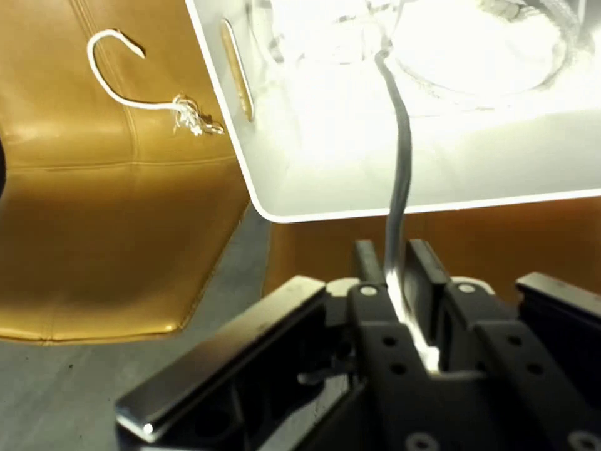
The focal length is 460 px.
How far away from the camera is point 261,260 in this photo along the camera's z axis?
72.9 centimetres

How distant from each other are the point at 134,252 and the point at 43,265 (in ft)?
0.392

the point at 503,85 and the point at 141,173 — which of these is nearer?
the point at 503,85

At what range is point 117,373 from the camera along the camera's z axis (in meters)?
0.590

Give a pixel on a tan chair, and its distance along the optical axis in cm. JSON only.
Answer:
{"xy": [90, 226], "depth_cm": 60.1}

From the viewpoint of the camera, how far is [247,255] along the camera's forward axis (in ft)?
2.438

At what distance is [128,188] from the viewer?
641 millimetres

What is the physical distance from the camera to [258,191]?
0.460 meters

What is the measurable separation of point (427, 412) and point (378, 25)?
48.2 centimetres

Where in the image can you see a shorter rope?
(133, 104)

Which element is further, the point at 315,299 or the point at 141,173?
the point at 141,173

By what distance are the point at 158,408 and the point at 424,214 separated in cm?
48.6

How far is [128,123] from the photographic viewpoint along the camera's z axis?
653 mm

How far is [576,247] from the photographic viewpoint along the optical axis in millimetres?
457

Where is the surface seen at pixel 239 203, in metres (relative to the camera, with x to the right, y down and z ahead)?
(-0.073, -0.027, 0.550)

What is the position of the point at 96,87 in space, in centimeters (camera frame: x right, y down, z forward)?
(-27.8, -18.8, 63.5)

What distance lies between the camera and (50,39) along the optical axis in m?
0.608

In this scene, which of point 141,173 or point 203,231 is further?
point 141,173

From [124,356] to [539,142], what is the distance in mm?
562

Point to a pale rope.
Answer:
(402,150)
